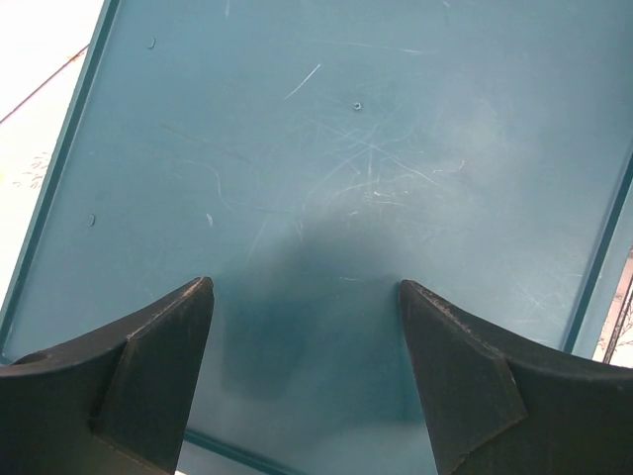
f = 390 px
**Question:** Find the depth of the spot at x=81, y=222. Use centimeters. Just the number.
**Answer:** 16

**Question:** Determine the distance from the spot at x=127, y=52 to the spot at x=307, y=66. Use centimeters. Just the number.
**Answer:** 8

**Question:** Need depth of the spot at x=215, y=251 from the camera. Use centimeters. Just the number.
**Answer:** 16

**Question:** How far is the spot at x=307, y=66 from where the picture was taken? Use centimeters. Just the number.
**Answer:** 16

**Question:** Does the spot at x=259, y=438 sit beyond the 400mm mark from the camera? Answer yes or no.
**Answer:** no

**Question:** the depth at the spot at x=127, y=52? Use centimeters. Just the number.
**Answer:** 16

